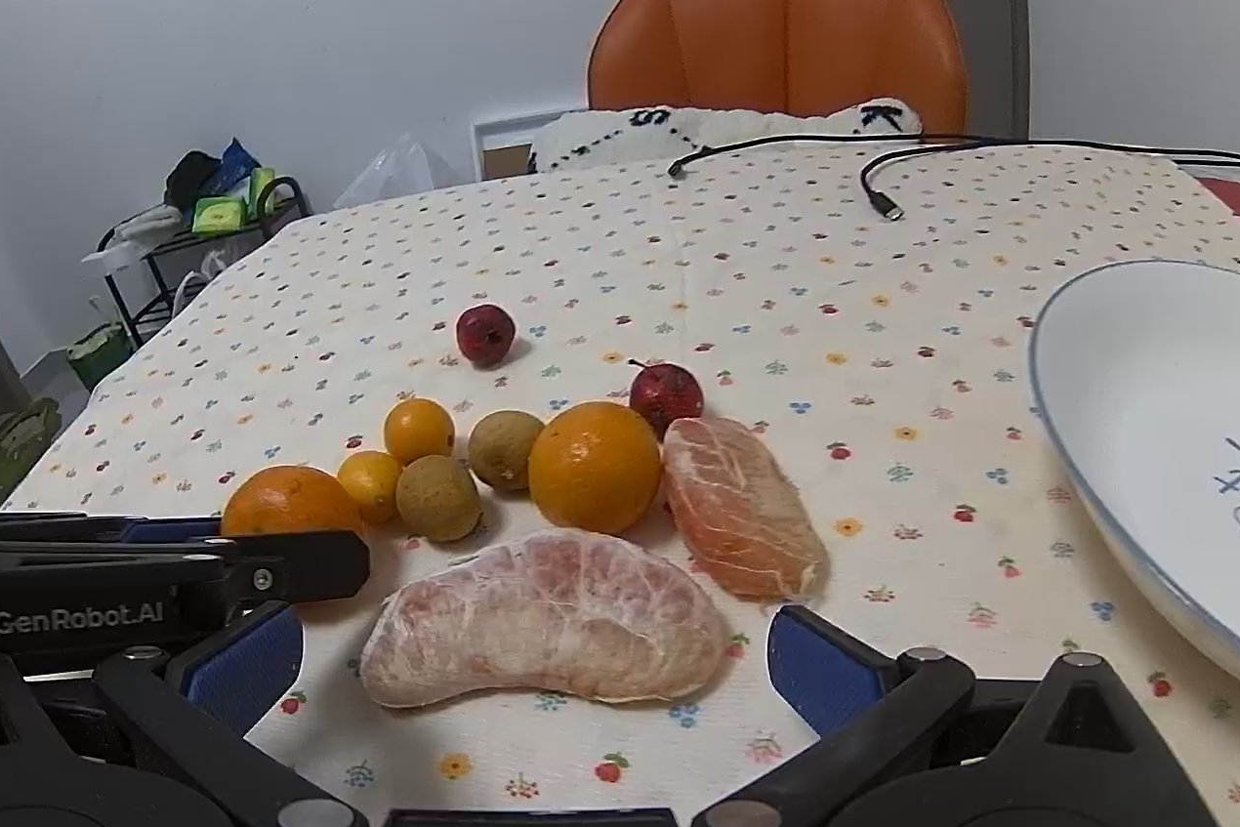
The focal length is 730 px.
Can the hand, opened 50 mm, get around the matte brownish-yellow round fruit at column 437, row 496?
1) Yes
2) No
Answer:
1
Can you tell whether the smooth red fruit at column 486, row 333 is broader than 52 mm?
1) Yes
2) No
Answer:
2
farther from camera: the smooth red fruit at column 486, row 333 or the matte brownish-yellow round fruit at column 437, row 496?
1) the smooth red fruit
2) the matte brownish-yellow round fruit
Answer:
1
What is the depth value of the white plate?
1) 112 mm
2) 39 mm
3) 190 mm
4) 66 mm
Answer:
3
